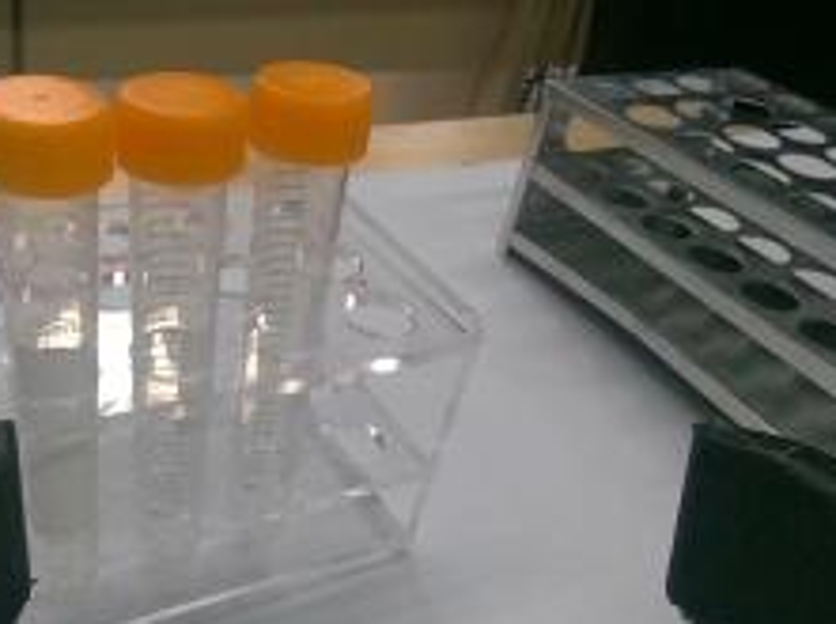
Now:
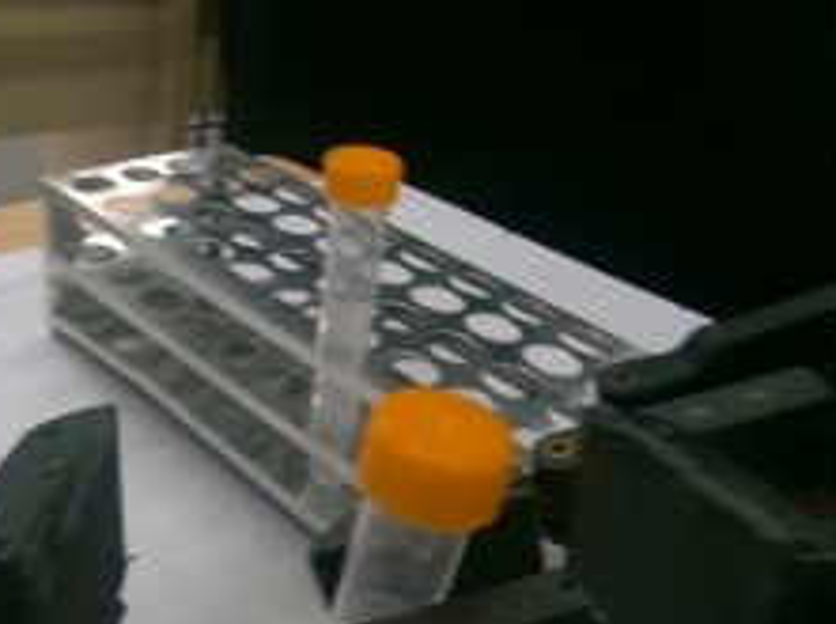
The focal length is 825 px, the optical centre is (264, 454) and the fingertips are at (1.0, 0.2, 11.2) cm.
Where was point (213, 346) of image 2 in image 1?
[733, 283]
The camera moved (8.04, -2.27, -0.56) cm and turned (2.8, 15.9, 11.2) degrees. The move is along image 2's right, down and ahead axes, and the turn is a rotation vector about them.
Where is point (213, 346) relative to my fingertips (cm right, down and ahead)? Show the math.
Same point in image 1: (733, 283)
Lens distortion: small
Corrected for the turn = (733, 283) rotated by (-2.8, -15.9, -11.2) degrees = (431, 282)
Shift in x = 431 - 213 = 218 px
Pixels from centre = 431 - 264 = 167 px
Depth = (focal length * move right - pixels from centre * move ahead) / shift = (825 * 8.04 - 167 * (-0.56)) / 218 = (6633 - (-93.52)) / 218 = 6726.52 / 218 = 30.9 cm
Right of the camera = (x - centre x) * depth / focal length = (213 - 264) * 30.9 / 825 = -1.9 cm
Down from the camera = (y - centre y) * depth / focal length = (346 - 454) * 30.9 / 825 = -4.0 cm
From the fingertips = (right, down, depth) - fingertips = (-1.9, -4.0, 30.9) - (1.0, 0.2, 11.2) = (-2.9, -4.2, 19.7) cm
Is that point where the fingertips would close? no
